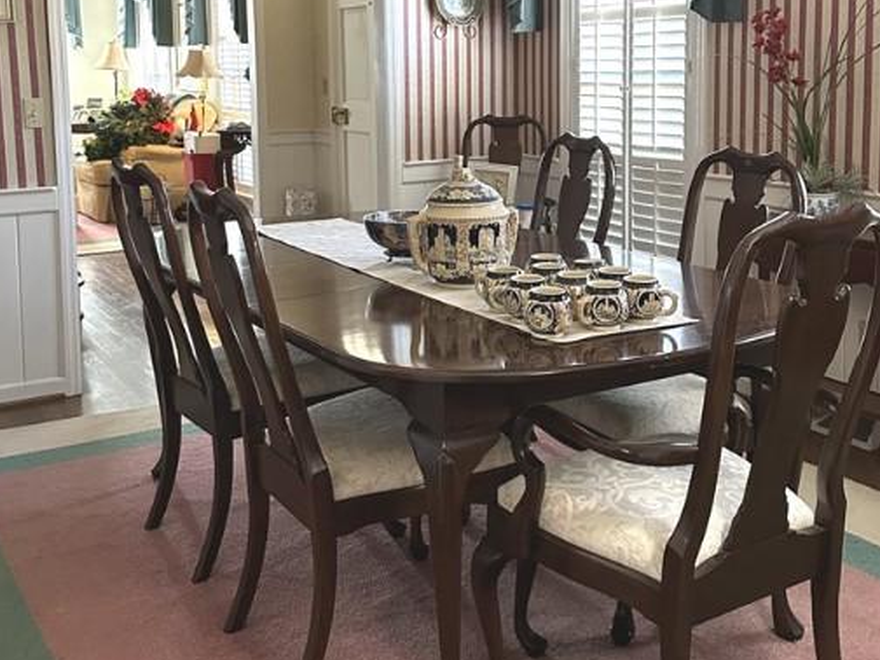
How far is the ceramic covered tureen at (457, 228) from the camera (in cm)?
272.3
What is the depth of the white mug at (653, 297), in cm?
237.1
